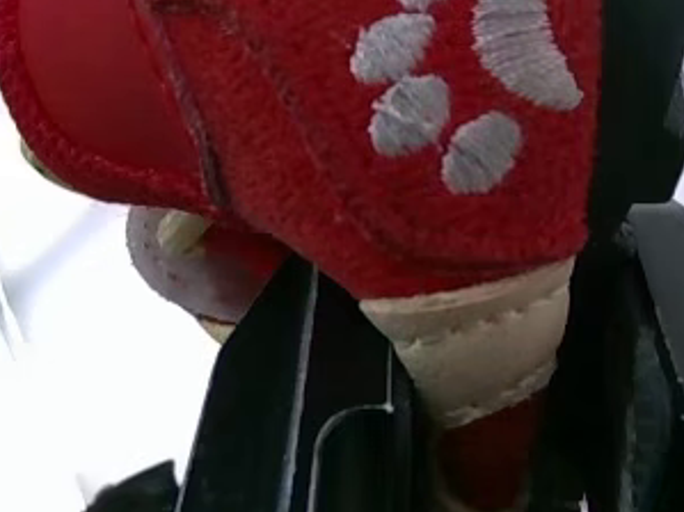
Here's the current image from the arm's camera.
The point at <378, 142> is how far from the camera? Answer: 60 mm.
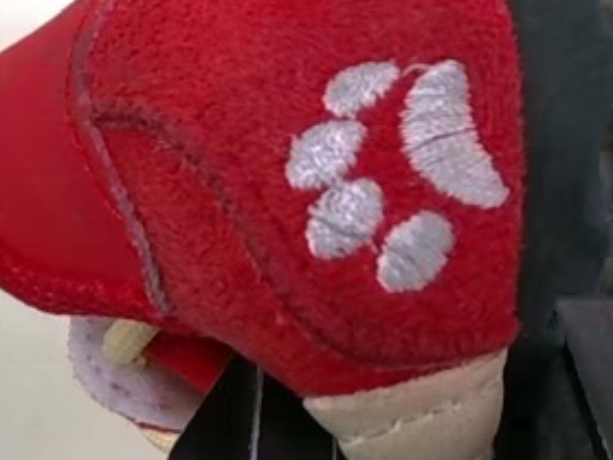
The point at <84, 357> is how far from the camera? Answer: 89 mm.
